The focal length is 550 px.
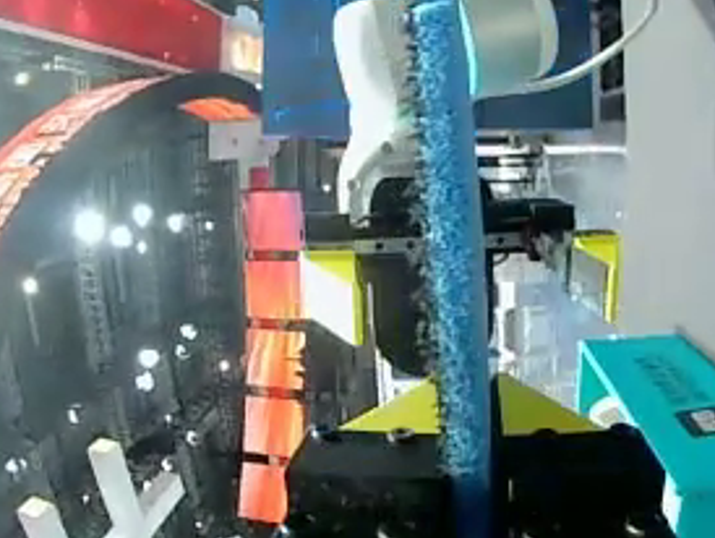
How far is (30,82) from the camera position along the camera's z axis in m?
4.541

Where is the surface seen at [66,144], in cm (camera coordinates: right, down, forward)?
(-279.2, -98.9, 459.4)

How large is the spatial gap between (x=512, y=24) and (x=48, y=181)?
201.99 inches

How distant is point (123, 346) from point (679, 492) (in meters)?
6.647

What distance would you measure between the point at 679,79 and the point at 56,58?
18.805 feet

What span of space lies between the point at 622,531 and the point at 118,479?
656.8 centimetres

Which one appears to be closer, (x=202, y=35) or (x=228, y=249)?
(x=202, y=35)

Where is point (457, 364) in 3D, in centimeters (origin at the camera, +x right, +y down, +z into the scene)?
(1.5, 1.5, 8.5)

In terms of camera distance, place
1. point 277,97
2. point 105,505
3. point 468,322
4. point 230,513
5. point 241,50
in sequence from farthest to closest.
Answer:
point 230,513 > point 241,50 > point 105,505 > point 277,97 > point 468,322

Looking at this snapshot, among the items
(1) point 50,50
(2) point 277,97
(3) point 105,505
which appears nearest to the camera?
(2) point 277,97

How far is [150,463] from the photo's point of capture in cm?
652.1

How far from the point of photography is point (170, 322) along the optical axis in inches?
272.45

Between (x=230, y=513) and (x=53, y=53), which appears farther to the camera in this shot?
(x=230, y=513)

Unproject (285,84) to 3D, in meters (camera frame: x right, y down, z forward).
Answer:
(-0.332, -0.772, 2.287)

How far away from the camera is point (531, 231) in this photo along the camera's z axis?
25.6 cm

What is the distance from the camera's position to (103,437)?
228.25 inches

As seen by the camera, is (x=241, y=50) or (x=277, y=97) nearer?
(x=277, y=97)

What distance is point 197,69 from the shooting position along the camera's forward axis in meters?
6.076

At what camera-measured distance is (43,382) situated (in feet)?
16.349

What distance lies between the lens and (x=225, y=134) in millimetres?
7642

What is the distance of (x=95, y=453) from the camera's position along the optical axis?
213.16 inches

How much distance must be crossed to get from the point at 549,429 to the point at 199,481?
8.269 metres

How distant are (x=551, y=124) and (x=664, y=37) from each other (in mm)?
1762
